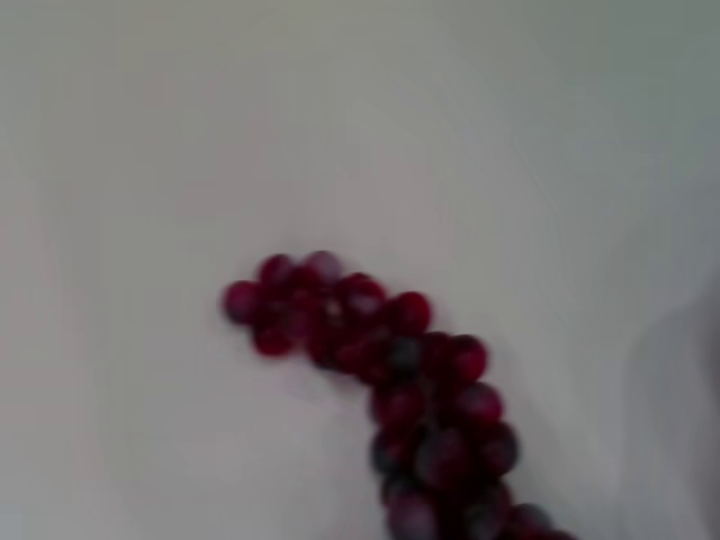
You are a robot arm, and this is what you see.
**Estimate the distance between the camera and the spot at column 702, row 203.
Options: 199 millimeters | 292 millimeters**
292 millimeters

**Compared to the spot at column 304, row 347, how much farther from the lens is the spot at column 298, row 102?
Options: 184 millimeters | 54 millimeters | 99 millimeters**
54 millimeters

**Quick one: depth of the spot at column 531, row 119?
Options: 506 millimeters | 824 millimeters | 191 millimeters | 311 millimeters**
311 millimeters

